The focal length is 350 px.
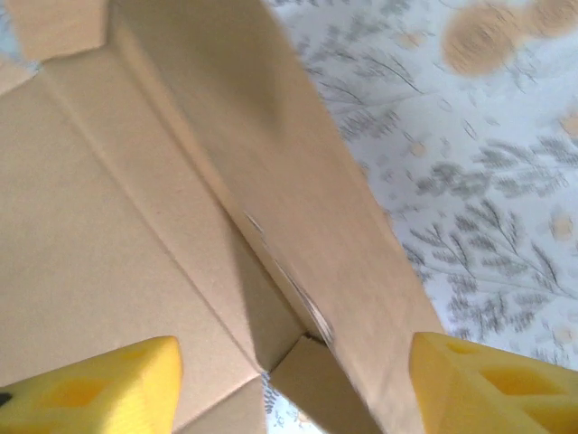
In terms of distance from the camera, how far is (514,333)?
231 mm

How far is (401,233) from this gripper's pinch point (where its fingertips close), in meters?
0.187

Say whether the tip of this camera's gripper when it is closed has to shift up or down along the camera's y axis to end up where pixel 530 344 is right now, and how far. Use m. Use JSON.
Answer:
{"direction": "down", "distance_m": 0.048}

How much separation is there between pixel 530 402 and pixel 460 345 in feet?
0.070

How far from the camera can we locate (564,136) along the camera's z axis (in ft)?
0.691

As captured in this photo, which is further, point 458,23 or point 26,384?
point 458,23

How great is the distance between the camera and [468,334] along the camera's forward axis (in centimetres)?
24.4

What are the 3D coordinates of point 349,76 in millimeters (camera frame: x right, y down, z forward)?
(44, -107, 269)

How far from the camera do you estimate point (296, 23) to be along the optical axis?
285 mm

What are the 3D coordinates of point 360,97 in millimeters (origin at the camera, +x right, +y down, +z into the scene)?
(52, -90, 266)

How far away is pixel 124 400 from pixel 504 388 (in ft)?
0.247

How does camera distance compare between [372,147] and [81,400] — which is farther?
[372,147]

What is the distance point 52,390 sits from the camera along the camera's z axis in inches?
2.62

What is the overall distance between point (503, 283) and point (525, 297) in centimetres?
1.5

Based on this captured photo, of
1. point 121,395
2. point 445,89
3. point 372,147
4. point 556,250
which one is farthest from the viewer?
point 372,147

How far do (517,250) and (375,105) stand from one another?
139 millimetres

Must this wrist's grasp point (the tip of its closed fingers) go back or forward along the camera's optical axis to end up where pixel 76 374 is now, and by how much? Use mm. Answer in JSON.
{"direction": "back", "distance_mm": 22}

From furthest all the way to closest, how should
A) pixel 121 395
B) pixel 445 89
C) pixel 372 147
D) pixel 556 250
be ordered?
pixel 372 147 → pixel 445 89 → pixel 556 250 → pixel 121 395

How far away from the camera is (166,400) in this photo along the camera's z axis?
0.084m

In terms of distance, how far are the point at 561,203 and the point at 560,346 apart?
3.54 inches

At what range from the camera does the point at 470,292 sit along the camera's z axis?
0.791 feet

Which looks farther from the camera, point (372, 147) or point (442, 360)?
point (372, 147)

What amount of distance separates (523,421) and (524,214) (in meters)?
0.205

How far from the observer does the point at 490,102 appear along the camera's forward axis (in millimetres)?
227

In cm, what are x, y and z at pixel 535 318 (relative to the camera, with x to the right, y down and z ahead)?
(15.7, 6.6, 22.5)

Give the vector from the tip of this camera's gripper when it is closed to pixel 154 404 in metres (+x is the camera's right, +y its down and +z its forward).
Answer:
(-0.031, 0.006, -0.016)

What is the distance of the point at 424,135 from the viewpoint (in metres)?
0.247
